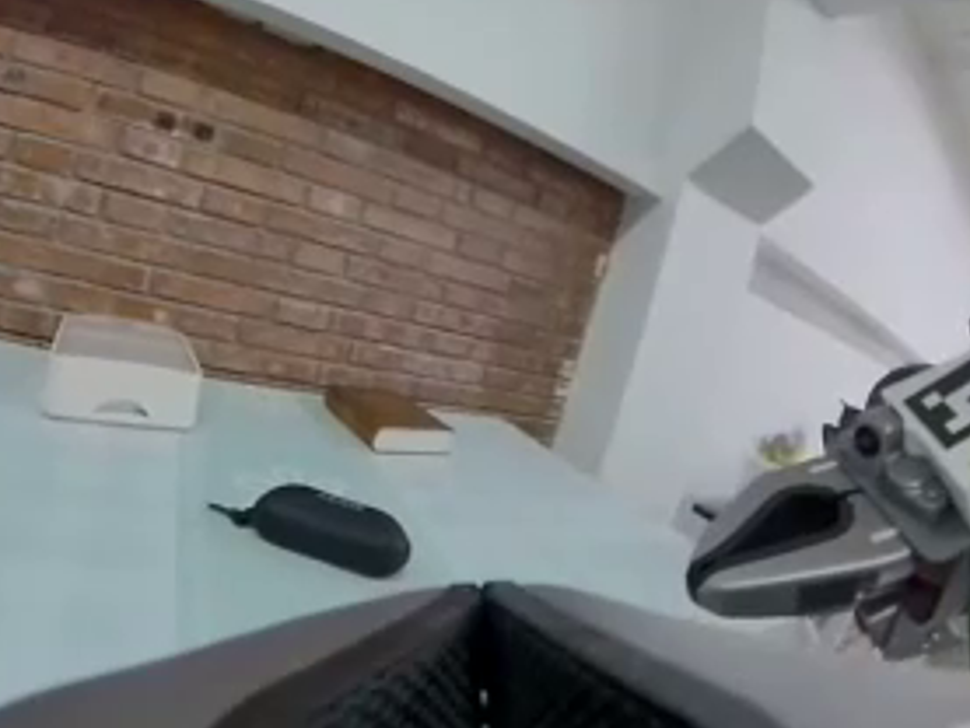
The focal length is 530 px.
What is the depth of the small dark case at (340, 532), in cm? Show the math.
Physical span ≈ 16.1 cm
Endpoints: (253, 503), (409, 555)
Span in the image = √((409 − 253)² + (555 − 503)²) = 164 px
Depth = focal length × physical span / span in the image = 530 × 16.1 / 164 = 52.0 cm
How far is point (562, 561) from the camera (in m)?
0.622
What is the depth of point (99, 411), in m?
0.603
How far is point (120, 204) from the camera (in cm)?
84.6
